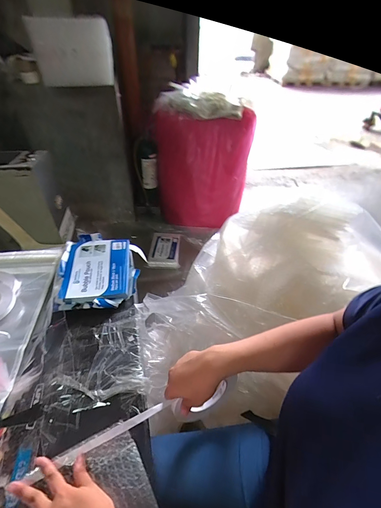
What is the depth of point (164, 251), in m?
1.788
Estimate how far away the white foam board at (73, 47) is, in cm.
119.4
